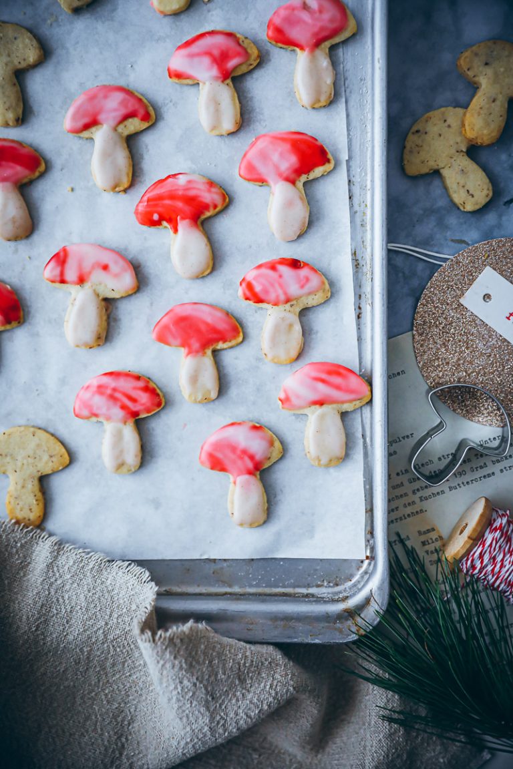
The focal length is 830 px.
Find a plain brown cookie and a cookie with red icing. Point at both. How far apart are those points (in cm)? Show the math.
Plain brown cookie: pixel (447, 157), depth ~ 44.5 cm
Cookie with red icing: pixel (283, 303), depth ~ 41.5 cm
Offset in the image plane ~ 12.0 cm
Depth offset = 44.5 - 41.5 = 3.0 cm
Total distance = sqrt(offset in the image plane**2 + depth offset**2) = sqrt(12.0**2 + 3.0**2) = 12.4 cm
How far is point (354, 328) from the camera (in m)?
0.421
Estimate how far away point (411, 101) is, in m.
0.455
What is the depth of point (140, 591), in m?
0.416
